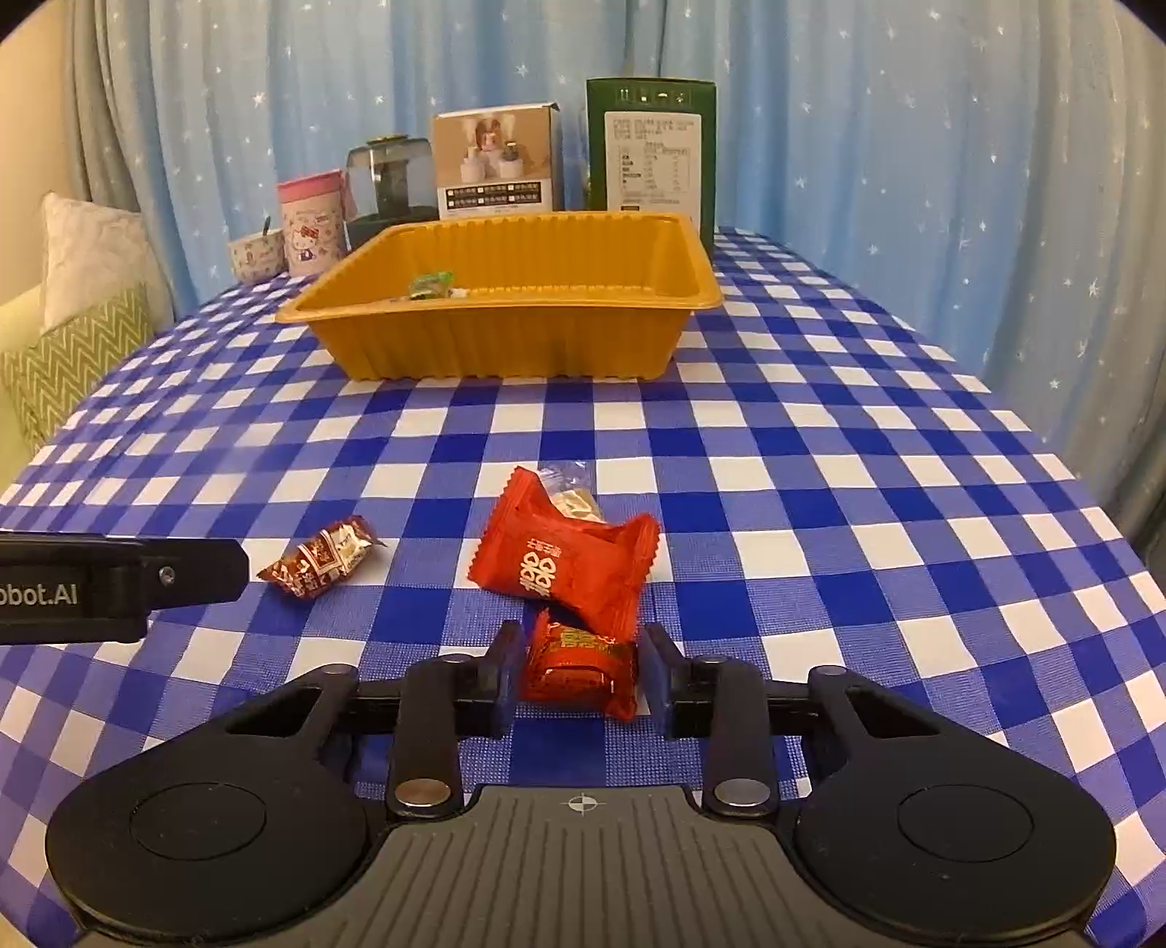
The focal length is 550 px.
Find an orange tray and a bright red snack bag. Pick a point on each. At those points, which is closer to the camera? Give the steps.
Orange tray: pixel (592, 281), depth ~ 44.6 cm
Bright red snack bag: pixel (532, 551), depth ~ 18.3 cm
Comparison: 18.3 < 44.6
Closer to the camera: bright red snack bag
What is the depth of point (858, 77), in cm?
54.3
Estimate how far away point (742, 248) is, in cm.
61.4
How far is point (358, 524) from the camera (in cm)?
21.5
